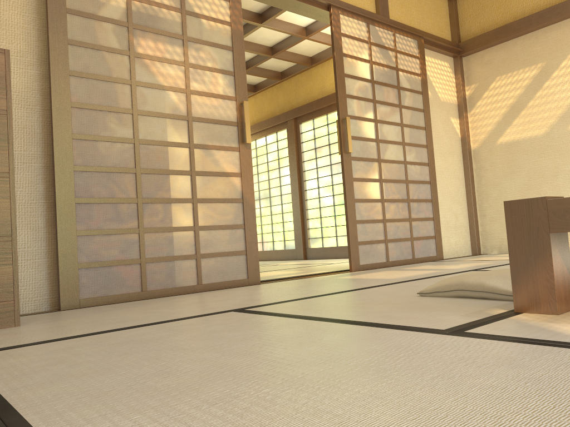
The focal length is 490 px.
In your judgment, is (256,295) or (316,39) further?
(316,39)

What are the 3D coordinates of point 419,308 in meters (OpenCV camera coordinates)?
(0.48, 0.34, 1.77)

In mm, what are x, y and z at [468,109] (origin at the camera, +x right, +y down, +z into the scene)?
(2054, -1163, 5529)

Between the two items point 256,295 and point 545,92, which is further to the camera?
point 545,92

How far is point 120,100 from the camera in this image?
9.66 ft

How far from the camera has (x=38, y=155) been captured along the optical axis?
272 cm

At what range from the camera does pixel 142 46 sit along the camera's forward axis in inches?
121

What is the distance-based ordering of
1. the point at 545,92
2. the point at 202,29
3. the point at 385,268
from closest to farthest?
1. the point at 202,29
2. the point at 385,268
3. the point at 545,92

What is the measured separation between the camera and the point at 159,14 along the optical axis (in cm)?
316

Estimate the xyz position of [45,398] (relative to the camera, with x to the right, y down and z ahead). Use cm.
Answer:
(-46, 36, 95)

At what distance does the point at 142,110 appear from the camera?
3.02m

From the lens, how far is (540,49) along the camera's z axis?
4925mm

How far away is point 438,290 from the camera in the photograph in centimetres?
204

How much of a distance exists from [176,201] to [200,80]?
0.85 m

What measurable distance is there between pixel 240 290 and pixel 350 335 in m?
1.73

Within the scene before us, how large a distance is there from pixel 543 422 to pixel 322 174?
6764mm

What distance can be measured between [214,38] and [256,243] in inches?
57.2

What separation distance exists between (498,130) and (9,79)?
4.70m

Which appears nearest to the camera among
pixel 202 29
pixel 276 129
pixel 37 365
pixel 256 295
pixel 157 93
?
pixel 37 365

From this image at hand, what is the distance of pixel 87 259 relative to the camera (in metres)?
2.74

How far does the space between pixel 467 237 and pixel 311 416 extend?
505 centimetres

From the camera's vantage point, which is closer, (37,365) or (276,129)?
(37,365)

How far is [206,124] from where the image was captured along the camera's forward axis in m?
3.31
